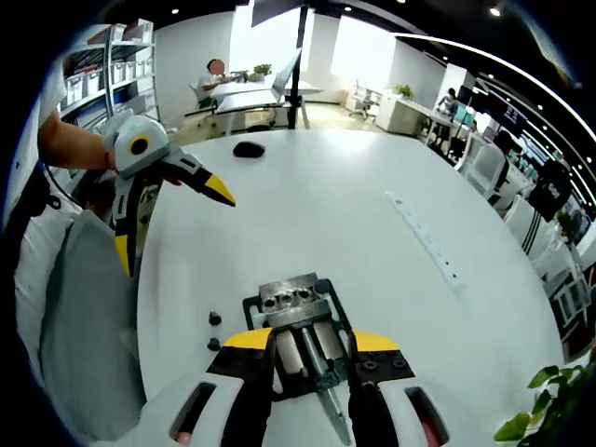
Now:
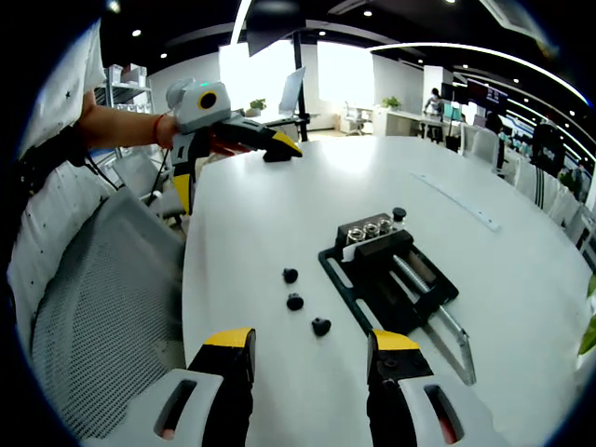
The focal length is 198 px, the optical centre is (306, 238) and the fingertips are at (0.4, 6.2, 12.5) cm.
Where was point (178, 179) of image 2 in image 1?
[118, 239]
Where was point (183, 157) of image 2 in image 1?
[122, 212]
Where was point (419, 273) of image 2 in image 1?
[326, 348]
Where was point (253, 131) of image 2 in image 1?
[188, 173]
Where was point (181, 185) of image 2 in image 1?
[120, 246]
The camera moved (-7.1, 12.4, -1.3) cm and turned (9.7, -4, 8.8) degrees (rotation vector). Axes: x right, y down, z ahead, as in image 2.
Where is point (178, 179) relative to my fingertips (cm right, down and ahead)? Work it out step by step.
In image 1: (118, 239)
Lens distortion: too large to triangulate
Estimated depth: about 17.7 cm
Right of the camera: about -14.1 cm
Down from the camera: about -6.5 cm
Offset = (right, down, depth) - fingertips = (-14.1, -6.5, 17.7) - (0.4, 6.2, 12.5) = (-14.5, -12.7, 5.2) cm
Is that point where the fingertips would close? no
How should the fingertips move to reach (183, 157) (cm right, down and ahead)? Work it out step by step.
In image 1: (122, 212)
Lens distortion: too large to triangulate
Estimated depth: about 18.9 cm
Right of the camera: about -14.7 cm
Down from the camera: about -9.6 cm
Offset = (right, down, depth) - fingertips = (-14.7, -9.6, 18.9) - (0.4, 6.2, 12.5) = (-15.1, -15.8, 6.4) cm
Is that point where the fingertips would close? no
